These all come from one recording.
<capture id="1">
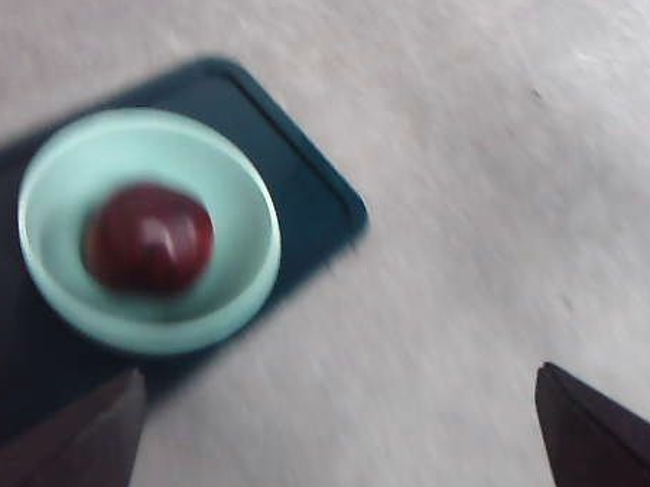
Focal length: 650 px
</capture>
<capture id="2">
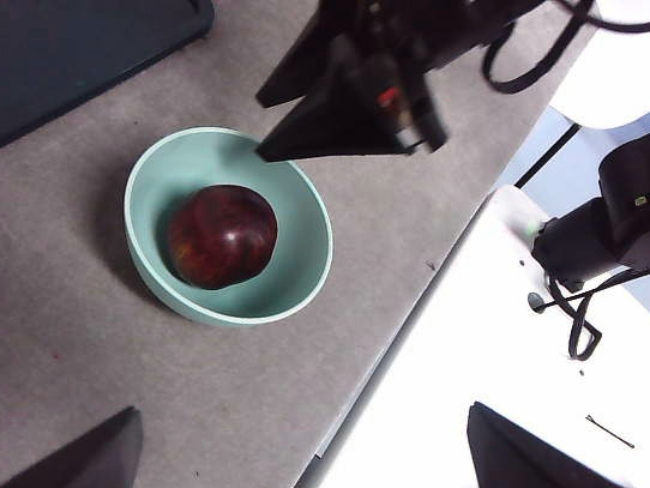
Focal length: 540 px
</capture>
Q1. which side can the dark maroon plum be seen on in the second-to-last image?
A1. left

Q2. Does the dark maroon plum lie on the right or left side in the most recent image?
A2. left

